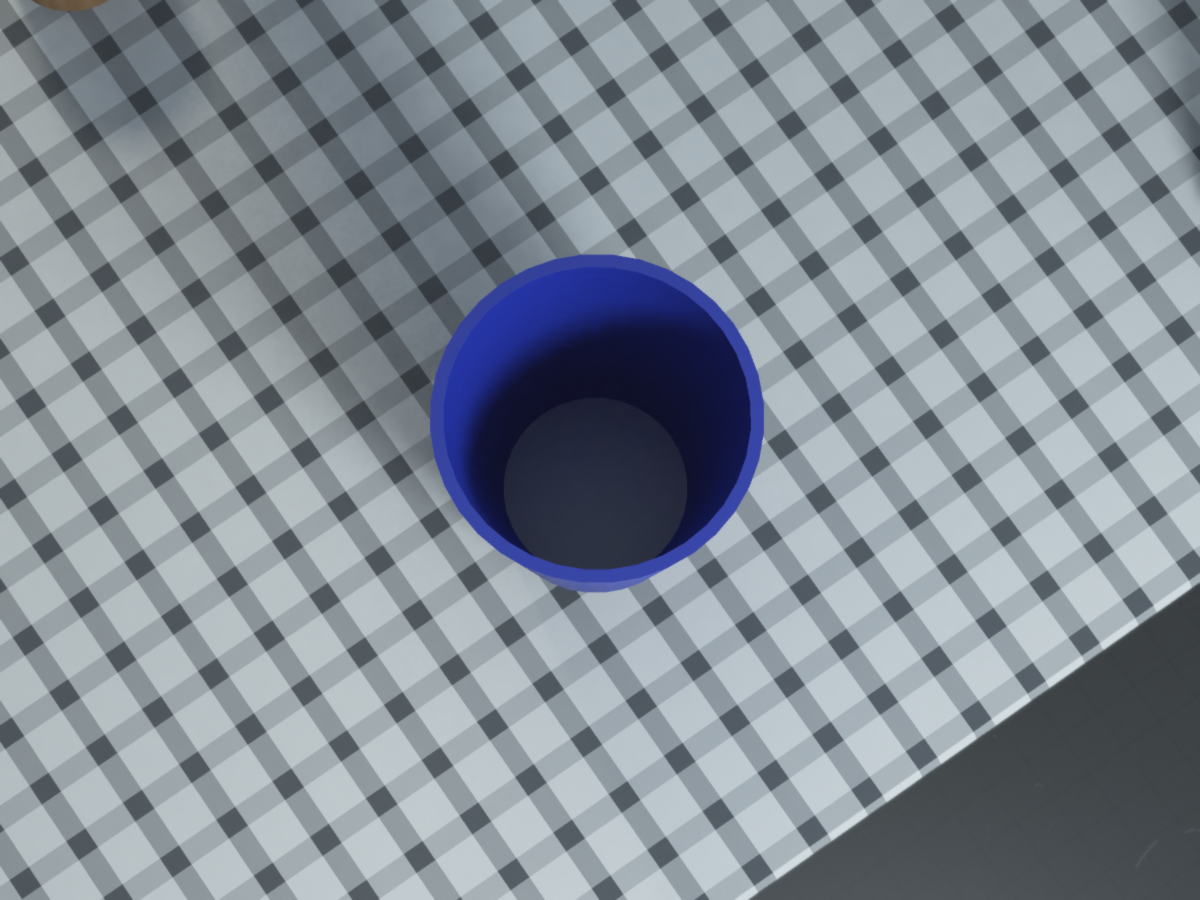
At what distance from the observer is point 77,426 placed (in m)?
0.85

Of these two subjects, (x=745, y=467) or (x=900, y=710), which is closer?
(x=745, y=467)

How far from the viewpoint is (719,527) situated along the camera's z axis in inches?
29.26

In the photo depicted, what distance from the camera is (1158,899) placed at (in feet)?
5.62

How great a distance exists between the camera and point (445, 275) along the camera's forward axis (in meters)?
0.86

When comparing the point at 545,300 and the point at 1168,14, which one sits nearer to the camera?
the point at 545,300

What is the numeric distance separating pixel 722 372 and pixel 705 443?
4.5cm

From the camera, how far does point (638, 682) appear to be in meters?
0.84

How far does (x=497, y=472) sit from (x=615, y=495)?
0.106 ft

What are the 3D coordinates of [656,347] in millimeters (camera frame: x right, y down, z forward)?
(14, -25, 797)

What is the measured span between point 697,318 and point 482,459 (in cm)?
7.7

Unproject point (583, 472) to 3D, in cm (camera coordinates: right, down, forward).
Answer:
(-0.4, 0.6, 84.6)

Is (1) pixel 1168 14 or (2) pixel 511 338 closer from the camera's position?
(2) pixel 511 338

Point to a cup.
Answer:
(597,420)

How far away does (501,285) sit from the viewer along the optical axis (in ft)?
2.47

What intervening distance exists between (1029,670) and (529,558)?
163mm

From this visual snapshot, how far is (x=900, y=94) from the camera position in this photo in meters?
0.87

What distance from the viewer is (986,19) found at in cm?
87.1
